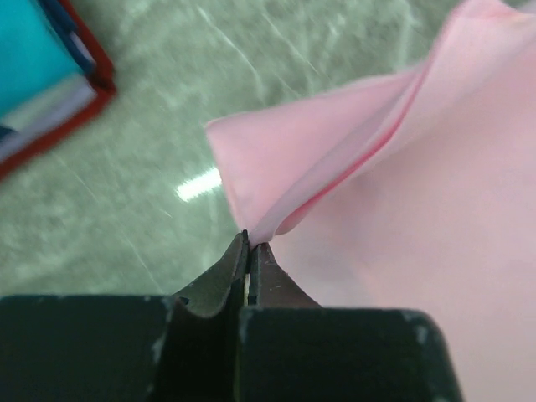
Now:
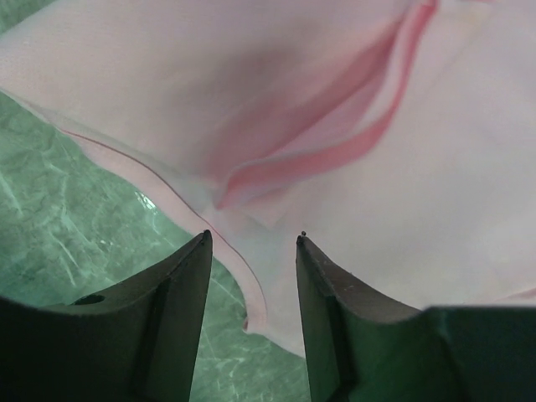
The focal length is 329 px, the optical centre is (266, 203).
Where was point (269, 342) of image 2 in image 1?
out of view
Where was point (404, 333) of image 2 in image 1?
on the gripper
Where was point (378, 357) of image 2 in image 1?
on the gripper
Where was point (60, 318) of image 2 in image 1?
on the gripper
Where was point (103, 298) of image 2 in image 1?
on the gripper
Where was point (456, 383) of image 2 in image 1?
on the gripper
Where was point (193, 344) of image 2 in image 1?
on the gripper
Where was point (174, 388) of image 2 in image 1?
on the gripper
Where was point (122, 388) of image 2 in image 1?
on the gripper
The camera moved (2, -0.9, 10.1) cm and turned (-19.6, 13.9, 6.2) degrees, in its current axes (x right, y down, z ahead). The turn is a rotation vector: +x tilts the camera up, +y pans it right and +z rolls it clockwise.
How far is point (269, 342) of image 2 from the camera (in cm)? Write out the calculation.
In image 1: out of view, so can't triangulate
Depth ≈ 26.5 cm
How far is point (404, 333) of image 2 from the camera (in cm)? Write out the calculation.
In image 1: it moves with the camera, so can't triangulate
Depth ≈ 4.1 cm
